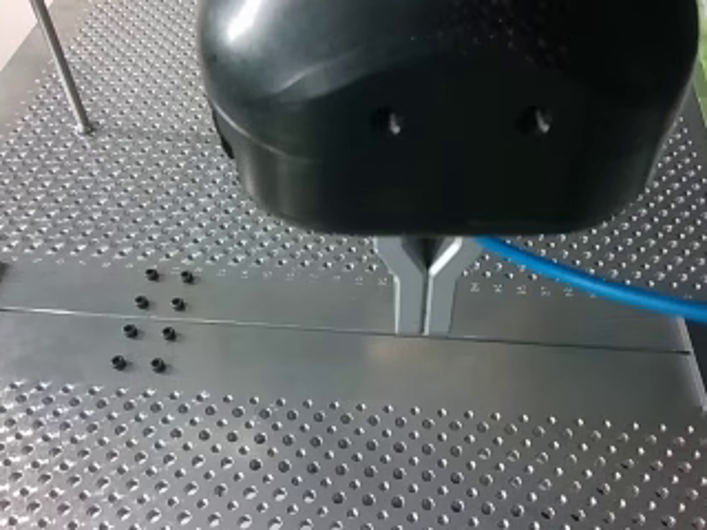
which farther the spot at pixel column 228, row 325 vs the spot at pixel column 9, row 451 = spot at pixel column 228, row 325
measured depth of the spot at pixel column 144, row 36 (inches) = 33.1
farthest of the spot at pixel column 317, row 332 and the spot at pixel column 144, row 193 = spot at pixel column 144, row 193
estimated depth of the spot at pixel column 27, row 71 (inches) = 31.1
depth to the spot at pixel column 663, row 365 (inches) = 20.4
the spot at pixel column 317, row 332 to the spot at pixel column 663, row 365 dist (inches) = 10.8
